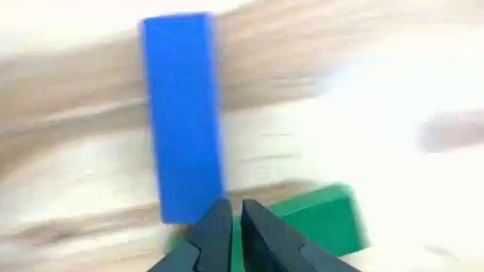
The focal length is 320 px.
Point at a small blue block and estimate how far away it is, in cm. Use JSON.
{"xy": [177, 34], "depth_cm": 11.3}
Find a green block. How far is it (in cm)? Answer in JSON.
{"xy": [319, 212], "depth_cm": 12.4}
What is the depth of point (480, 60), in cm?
12.1
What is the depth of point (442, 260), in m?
0.135
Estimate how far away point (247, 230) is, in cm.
8.9
